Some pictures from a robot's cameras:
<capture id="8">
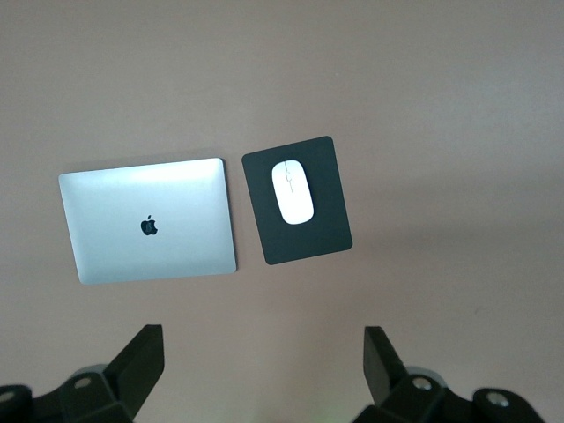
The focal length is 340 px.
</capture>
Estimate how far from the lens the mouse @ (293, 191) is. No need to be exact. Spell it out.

fifty-nine centimetres

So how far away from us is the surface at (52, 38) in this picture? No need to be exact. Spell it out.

fifty-nine centimetres

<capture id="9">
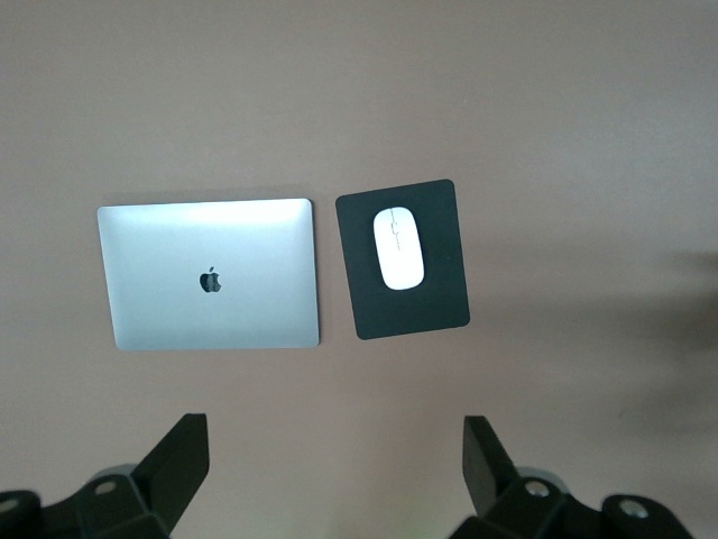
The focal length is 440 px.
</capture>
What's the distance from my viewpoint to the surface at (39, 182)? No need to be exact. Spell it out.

sixty-one centimetres

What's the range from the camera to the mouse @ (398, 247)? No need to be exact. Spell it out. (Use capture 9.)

fifty-nine centimetres

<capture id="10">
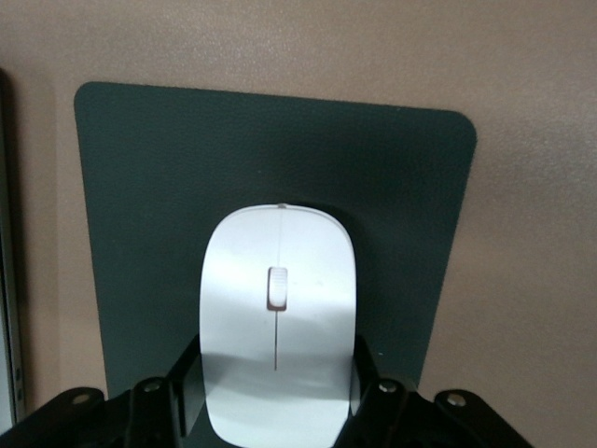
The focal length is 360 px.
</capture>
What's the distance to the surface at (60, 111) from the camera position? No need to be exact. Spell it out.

fifteen centimetres

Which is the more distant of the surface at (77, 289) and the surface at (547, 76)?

the surface at (77, 289)

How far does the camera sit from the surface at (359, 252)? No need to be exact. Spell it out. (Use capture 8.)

sixty-three centimetres

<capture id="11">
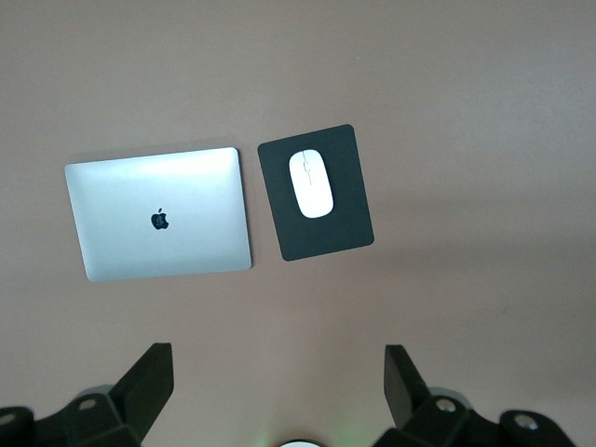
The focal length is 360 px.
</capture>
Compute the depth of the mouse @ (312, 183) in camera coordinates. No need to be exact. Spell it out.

fifty-nine centimetres

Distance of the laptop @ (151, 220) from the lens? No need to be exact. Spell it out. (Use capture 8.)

sixty-two centimetres

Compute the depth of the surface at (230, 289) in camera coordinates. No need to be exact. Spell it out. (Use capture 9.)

sixty-two centimetres

